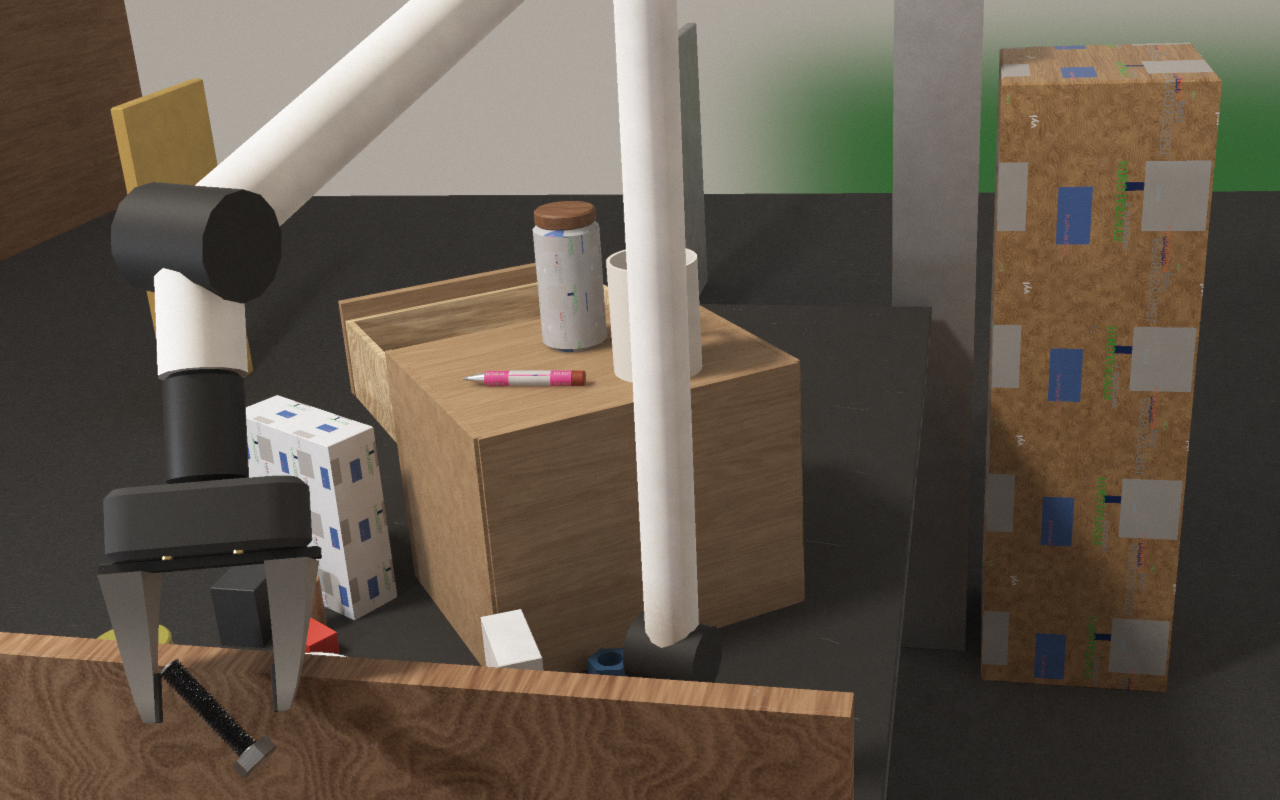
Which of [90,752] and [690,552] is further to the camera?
[690,552]

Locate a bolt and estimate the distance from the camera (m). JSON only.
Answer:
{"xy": [219, 719], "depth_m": 0.700}

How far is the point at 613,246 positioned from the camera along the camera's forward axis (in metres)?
5.173

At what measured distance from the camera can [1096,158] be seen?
212.7 centimetres

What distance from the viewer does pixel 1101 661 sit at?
2.441 metres

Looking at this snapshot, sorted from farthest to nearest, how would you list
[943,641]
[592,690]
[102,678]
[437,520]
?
1. [943,641]
2. [437,520]
3. [102,678]
4. [592,690]

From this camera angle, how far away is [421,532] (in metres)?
1.528

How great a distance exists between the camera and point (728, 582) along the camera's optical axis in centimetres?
144.7

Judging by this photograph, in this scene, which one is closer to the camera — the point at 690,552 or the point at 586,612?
the point at 690,552

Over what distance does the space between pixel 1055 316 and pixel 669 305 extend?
52.68 inches

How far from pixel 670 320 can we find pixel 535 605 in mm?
410

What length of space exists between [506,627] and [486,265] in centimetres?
383.1

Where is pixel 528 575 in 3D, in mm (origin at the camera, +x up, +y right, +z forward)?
(-163, -104, 1339)

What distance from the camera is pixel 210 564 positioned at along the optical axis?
2.327ft

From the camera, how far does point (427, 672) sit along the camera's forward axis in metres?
0.716

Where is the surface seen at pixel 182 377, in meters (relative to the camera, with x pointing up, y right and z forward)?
(0.011, -0.226, 0.710)

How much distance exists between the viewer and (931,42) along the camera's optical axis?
86.67 inches

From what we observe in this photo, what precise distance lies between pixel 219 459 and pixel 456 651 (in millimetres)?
776
